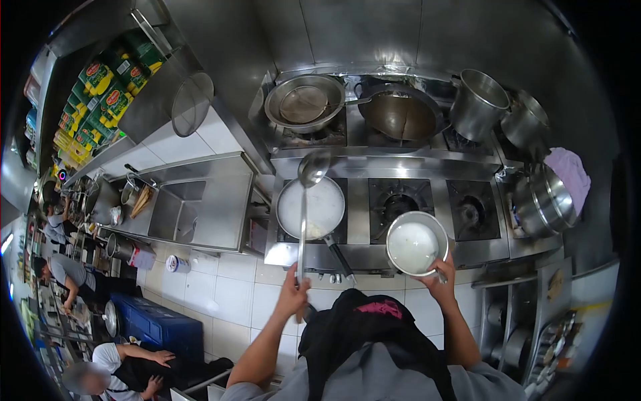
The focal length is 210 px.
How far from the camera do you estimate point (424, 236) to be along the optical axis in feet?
1.723

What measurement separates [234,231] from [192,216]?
647 mm

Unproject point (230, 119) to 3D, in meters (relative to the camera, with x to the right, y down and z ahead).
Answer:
(-0.304, -0.318, 0.661)

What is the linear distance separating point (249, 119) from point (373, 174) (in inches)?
27.74

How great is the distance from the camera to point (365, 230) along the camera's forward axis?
825 millimetres

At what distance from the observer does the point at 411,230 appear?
1.783 ft

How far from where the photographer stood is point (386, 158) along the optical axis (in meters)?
0.992

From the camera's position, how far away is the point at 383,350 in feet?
0.964

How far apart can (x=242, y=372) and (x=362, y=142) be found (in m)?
0.972

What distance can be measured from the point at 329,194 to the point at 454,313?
61.8 cm

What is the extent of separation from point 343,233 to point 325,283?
1.773 feet

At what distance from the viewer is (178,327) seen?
43.96 inches

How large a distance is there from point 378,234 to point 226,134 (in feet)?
2.966

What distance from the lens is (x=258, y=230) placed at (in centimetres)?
139.9

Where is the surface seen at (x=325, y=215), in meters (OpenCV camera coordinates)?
(0.047, 0.035, 0.791)

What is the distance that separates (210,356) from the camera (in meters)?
1.240

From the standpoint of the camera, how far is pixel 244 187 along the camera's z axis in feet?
3.071

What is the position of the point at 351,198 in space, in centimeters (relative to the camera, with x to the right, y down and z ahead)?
(16.6, -3.3, 89.3)
